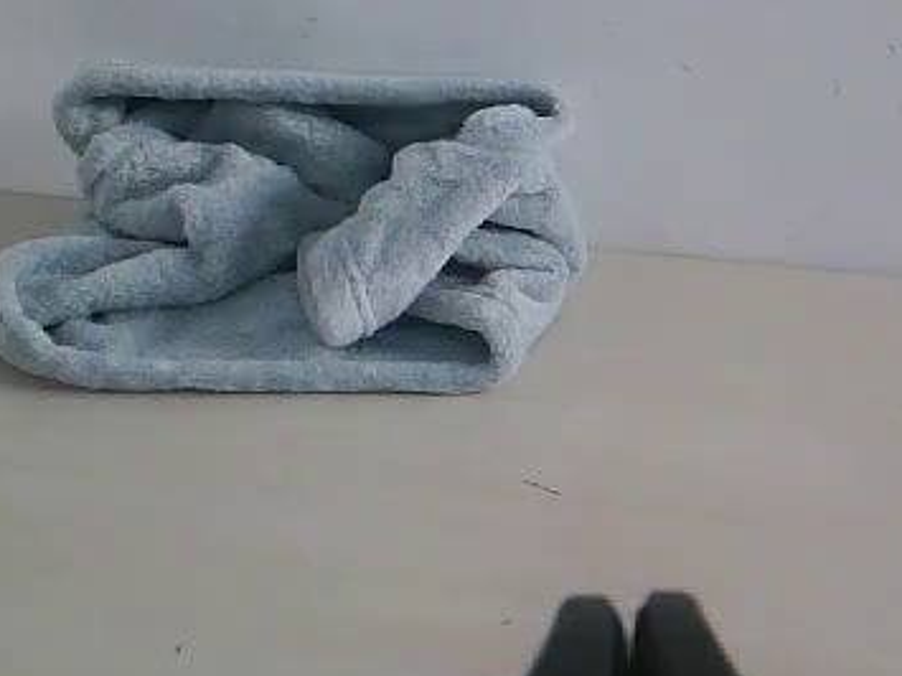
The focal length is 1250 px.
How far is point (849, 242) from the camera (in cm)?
67.1
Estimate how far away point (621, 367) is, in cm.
56.8
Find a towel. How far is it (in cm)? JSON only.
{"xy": [364, 278], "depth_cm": 54.9}
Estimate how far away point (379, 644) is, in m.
0.40
